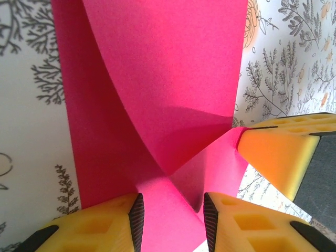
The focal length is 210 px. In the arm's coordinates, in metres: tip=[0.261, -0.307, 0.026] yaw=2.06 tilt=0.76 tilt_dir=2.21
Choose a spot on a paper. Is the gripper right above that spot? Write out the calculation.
Paper: at (168, 79)
Where the gripper would land: (159, 191)
Error right in the image ≈ 0.008 m
Error up in the image ≈ 0.053 m
Image right, in the arm's axes = (cos(yaw), sin(yaw)) = (cos(2.06), sin(2.06)) = (-0.470, 0.883)
Image up, in the arm's axes = (-sin(yaw), cos(yaw)) = (-0.883, -0.470)
Move = error right × image right + error up × image up = 0.008 × (-0.470, 0.883) + 0.053 × (-0.883, -0.470) = (-0.051, -0.018) m
New position = tip + move = (0.261, -0.307) + (-0.051, -0.018) = (0.210, -0.325) m
Distance to move = √((-0.051)² + (-0.018)²) = 0.054 m
Lined up (within 0.02 m)? 0.054 ≥ 0.02, so no
